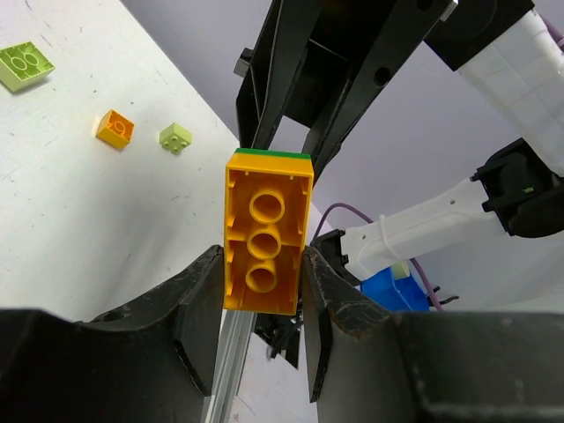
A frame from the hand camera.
Not the length, the width: how wide is the orange lego at [269, 184]? No need to be exact. Answer: 0.03 meters
Grasp planning: width of the green lego at [174, 138]? No need to be exact. Answer: 0.04 meters
depth check: the green lego at [174, 138] vs the orange lego at [269, 184], which is farther Answer: the green lego
